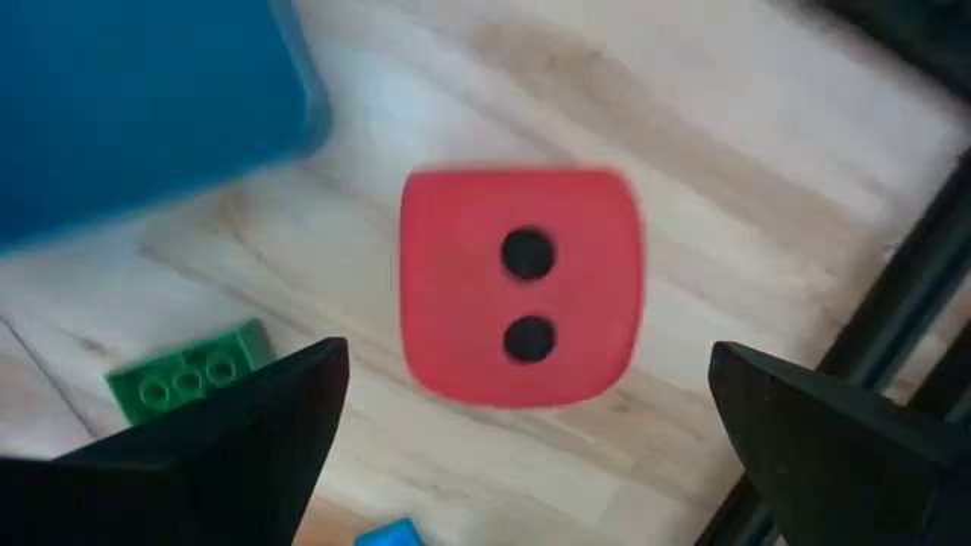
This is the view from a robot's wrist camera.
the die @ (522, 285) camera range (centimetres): 15.7
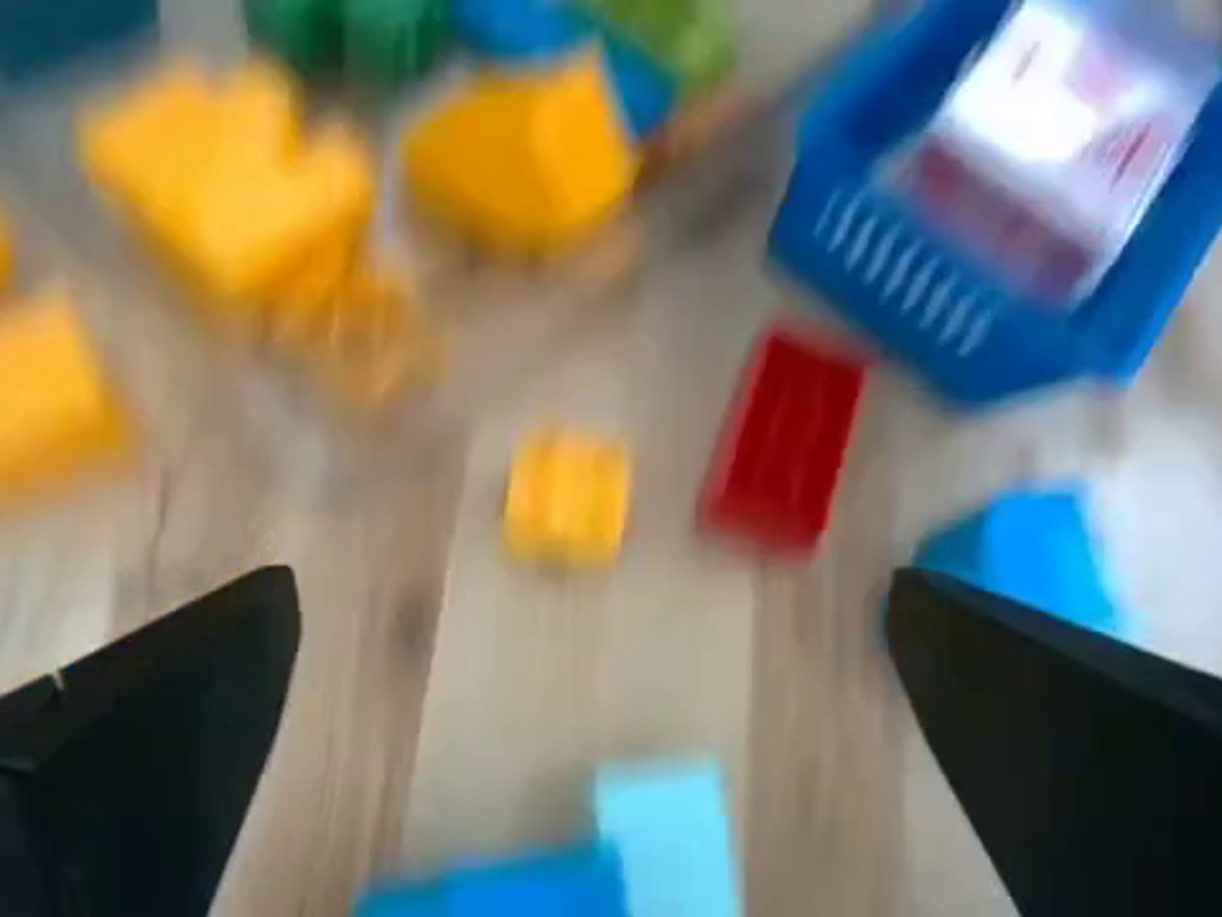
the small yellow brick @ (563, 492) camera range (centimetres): 22.0
